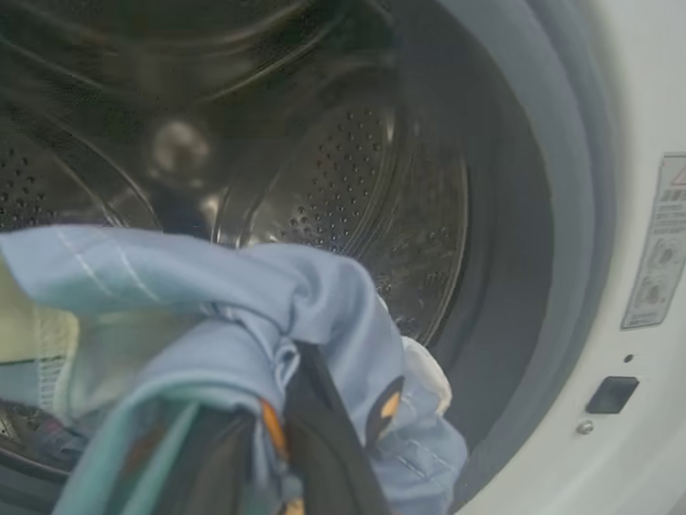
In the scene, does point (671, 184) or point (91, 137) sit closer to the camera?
point (671, 184)

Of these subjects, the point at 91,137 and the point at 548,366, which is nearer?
the point at 548,366

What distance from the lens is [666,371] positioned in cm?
23.9

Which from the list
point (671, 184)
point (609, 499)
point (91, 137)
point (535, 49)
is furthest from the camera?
point (91, 137)

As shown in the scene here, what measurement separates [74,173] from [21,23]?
12.6 centimetres

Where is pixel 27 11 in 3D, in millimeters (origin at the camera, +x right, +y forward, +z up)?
(-241, 317, 189)

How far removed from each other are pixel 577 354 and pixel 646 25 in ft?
0.428

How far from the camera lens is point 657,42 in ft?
0.494

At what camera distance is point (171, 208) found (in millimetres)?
439

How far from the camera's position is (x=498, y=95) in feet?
0.493

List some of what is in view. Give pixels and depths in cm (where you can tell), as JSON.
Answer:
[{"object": "steel drum", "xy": [153, 112], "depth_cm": 39.2}, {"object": "grey-blue rubber ring", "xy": [530, 208]}, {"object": "clothes", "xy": [210, 323]}]

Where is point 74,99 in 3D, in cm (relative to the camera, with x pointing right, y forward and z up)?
(-22.7, 36.2, 13.5)

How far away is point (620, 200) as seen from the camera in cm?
18.0

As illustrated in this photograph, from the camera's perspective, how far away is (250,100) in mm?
417

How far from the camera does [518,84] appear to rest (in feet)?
0.461

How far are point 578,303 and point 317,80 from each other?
31.8 cm

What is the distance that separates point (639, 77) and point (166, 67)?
34.7 centimetres

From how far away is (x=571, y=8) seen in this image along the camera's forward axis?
135mm
